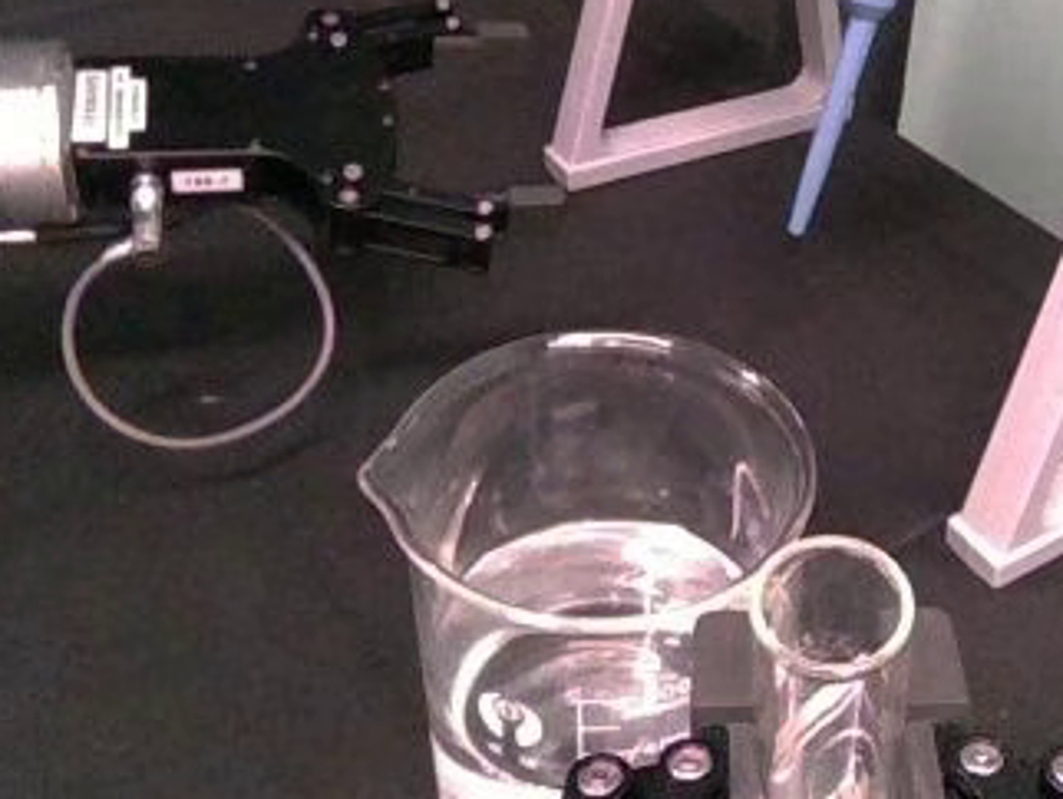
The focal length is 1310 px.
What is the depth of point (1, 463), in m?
0.436
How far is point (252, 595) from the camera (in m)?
0.397
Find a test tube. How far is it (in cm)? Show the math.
Pixel: (833, 741)
Edge pixels: (760, 724), (902, 724)
Apparent size = 902 − 760 = 142 px
Actual size ≈ 1.5 cm
Depth = focal length × actual size / apparent size = 1310 × 1.5 / 142 = 13.8 cm
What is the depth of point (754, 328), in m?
0.530
